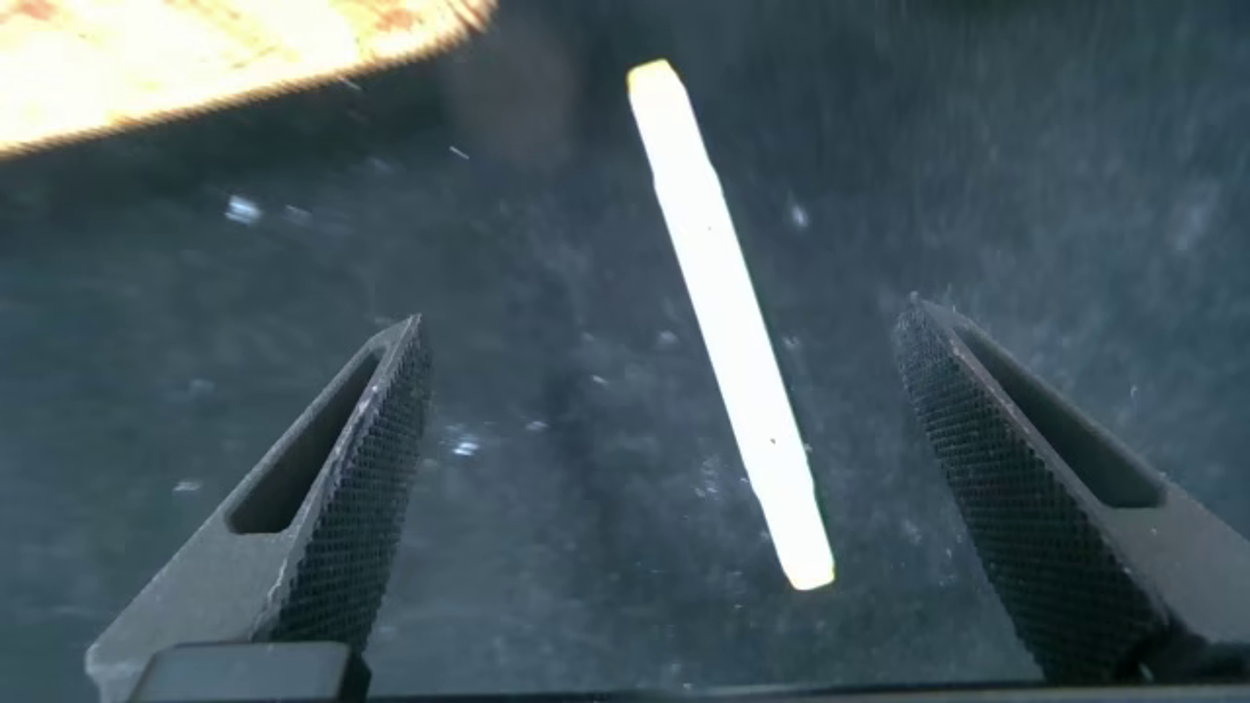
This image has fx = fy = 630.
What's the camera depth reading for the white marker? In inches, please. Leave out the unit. 7.0
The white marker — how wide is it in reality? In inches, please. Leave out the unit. 0.7
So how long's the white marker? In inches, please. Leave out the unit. 6.2
